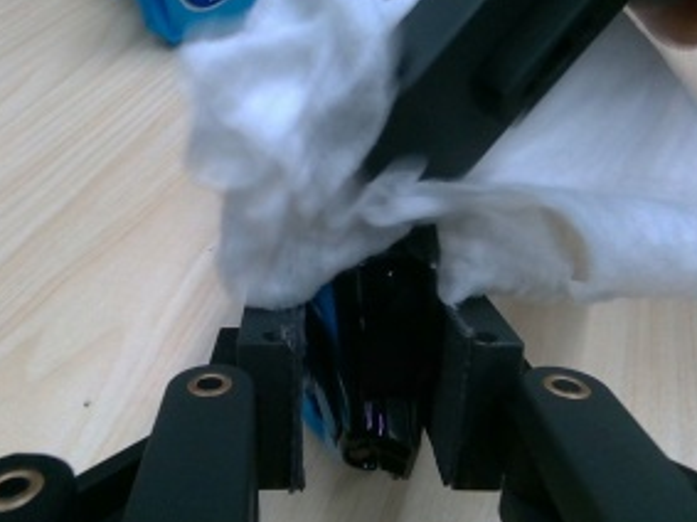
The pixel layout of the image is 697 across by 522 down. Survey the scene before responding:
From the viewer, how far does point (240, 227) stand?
73mm

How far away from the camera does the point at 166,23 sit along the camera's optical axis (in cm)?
24.7

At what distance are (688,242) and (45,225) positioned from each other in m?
0.182

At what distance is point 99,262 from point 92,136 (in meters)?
0.074

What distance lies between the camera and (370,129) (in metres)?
0.065

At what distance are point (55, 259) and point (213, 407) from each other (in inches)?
5.18

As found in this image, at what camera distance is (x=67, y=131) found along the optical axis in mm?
214

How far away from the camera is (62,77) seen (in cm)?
24.4

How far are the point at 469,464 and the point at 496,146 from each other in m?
0.049

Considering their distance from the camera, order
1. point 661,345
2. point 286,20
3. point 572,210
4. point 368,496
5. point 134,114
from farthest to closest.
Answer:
1. point 134,114
2. point 661,345
3. point 368,496
4. point 572,210
5. point 286,20

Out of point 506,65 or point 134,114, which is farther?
point 134,114

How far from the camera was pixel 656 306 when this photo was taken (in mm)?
156

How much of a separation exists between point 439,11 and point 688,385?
123 mm

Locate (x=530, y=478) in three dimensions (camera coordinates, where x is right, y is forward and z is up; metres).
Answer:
(0.023, 0.069, -0.027)

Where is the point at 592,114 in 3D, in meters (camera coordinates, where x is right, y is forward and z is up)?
(0.042, 0.095, 0.025)

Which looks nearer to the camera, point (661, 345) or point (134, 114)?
point (661, 345)

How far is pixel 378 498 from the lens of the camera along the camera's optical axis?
0.392 feet

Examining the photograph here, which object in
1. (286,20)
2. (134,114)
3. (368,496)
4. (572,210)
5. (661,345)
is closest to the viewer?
(286,20)

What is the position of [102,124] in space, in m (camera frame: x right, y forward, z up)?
(-0.104, 0.218, 0.058)

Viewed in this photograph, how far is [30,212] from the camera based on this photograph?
0.182 m

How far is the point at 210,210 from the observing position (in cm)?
18.2

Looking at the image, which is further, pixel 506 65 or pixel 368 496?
pixel 368 496

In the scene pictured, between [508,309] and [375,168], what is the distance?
0.317 ft
